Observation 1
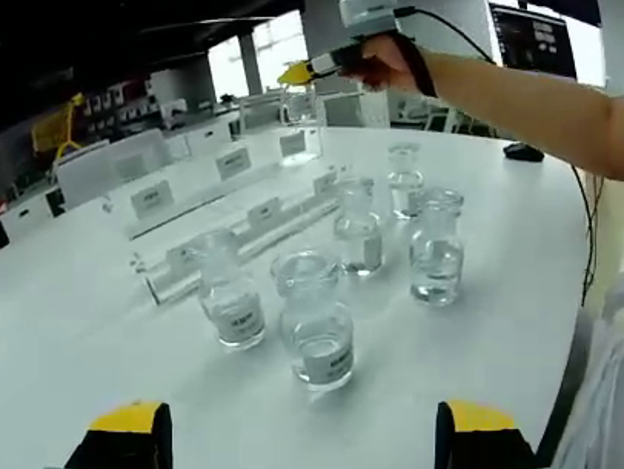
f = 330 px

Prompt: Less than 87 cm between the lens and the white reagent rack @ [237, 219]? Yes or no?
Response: yes

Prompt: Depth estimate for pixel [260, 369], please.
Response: 22.8 cm

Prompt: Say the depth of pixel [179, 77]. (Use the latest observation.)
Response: 507.1 cm

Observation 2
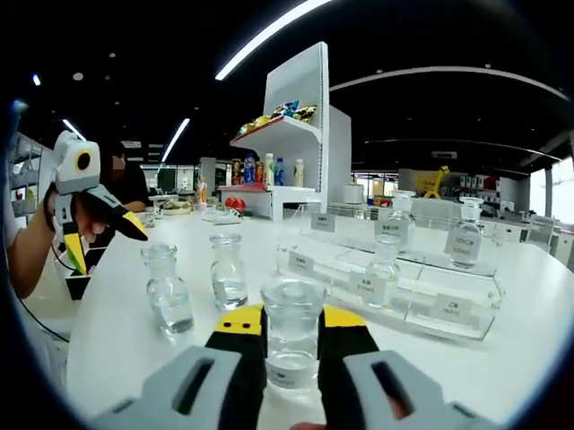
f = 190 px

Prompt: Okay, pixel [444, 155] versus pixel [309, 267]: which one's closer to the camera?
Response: pixel [309, 267]

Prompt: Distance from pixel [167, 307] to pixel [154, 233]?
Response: 53.9 cm

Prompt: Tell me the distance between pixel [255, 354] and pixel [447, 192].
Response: 659.4 cm

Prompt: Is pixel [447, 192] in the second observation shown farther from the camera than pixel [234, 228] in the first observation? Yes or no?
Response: yes

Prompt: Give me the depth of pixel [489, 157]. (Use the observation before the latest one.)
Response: 62.5 cm

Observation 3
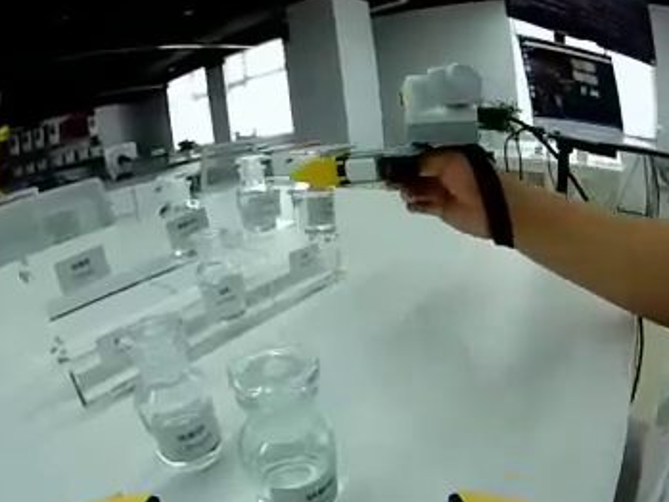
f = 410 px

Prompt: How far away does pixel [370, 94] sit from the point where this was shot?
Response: 438.2 cm

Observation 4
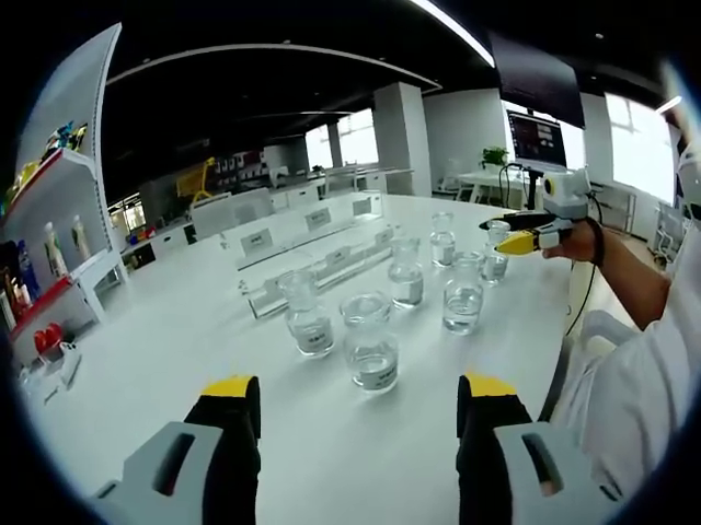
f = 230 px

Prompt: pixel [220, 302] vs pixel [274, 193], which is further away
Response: pixel [274, 193]

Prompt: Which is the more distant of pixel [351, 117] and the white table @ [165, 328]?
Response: pixel [351, 117]

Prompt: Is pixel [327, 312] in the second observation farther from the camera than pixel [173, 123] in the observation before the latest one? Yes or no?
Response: no

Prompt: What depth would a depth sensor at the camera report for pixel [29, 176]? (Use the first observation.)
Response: 310.4 cm

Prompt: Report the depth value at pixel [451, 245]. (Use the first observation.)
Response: 23.9 cm

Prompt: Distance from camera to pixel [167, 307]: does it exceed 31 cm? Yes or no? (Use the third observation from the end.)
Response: no

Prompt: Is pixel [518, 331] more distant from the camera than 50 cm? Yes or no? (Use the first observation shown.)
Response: no

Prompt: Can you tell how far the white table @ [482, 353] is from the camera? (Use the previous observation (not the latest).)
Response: 31.2 cm

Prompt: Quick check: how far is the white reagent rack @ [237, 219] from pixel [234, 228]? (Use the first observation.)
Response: 1.4 cm

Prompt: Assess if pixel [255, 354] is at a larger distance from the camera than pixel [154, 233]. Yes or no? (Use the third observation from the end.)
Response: no

